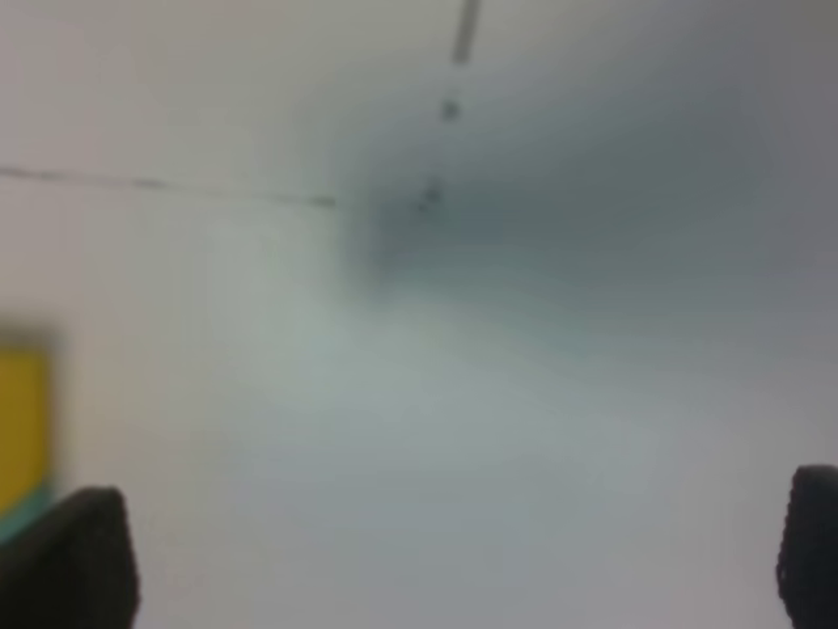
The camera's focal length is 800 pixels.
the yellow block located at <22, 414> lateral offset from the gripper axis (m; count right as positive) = -0.111
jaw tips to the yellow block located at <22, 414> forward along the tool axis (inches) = 4.0
